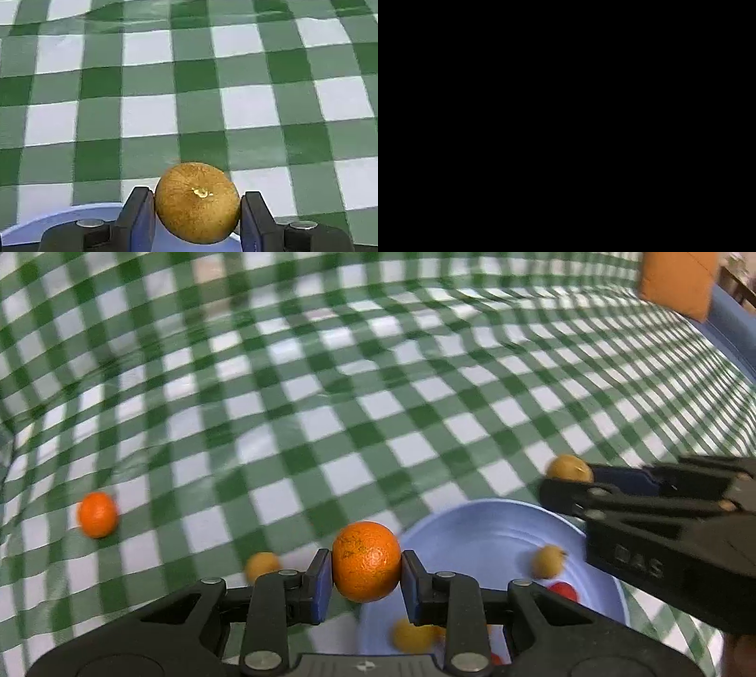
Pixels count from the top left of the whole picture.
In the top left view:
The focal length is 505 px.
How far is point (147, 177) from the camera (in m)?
0.280
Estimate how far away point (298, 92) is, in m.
0.317
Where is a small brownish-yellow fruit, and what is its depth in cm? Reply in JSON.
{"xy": [197, 201], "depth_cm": 13.7}
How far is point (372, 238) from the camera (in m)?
0.255
